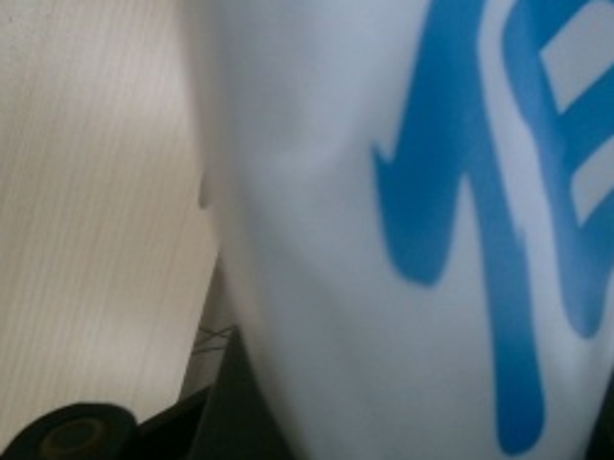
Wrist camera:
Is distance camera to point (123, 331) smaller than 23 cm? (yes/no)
no
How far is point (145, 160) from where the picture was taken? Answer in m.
0.327 m
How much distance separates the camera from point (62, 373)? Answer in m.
0.307 m
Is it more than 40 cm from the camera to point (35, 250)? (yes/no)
no
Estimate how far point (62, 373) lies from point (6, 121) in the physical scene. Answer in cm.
15.7 cm
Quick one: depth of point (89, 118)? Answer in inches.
10.1 in
